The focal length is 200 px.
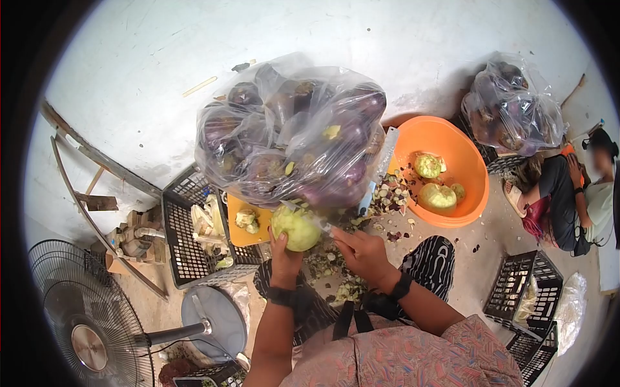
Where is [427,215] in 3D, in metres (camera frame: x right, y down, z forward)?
(0.356, 0.040, 0.648)

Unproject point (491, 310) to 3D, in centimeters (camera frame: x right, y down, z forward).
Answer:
(78.4, 50.6, 60.1)

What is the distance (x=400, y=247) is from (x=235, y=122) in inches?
30.43

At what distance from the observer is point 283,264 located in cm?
37.9

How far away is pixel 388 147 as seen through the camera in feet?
2.06

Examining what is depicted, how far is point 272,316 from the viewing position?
33.3 cm

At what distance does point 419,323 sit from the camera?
28.5 cm

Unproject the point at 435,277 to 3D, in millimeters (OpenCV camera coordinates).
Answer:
(263, 176, 408)

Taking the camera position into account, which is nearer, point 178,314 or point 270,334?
point 270,334

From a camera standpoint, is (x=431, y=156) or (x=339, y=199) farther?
(x=431, y=156)

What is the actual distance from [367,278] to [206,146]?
0.40 meters

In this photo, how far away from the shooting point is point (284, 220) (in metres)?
0.37

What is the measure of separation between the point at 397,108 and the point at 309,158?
0.70 m

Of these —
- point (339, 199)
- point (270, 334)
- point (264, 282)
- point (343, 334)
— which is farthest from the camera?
point (339, 199)

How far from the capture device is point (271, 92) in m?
0.40

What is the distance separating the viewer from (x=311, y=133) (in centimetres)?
37.5

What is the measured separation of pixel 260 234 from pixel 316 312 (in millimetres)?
286

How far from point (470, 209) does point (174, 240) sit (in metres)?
1.27

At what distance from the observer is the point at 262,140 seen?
37.1 cm

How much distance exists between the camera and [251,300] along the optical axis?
77.0cm

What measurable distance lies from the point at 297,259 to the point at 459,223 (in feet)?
2.02

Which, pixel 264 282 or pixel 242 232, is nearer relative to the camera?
pixel 264 282

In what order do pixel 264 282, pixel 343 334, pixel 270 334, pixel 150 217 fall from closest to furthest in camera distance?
pixel 270 334 → pixel 343 334 → pixel 264 282 → pixel 150 217
